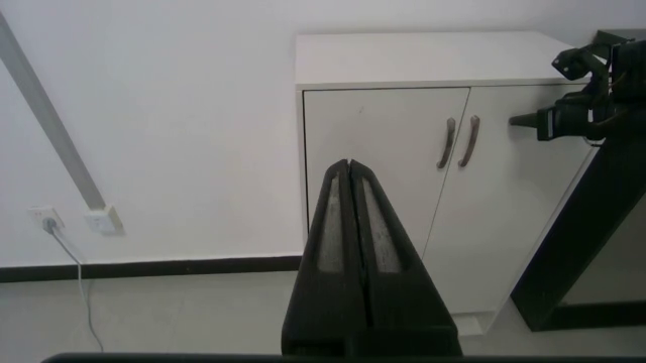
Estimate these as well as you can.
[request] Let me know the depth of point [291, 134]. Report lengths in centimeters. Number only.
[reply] 74.2
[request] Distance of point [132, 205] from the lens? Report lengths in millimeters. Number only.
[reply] 844
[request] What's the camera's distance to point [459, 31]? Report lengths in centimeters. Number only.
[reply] 63.4
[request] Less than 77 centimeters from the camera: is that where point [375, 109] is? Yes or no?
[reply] Yes
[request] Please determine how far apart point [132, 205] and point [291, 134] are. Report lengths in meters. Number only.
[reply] 0.458
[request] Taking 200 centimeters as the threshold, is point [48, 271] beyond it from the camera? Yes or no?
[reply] No
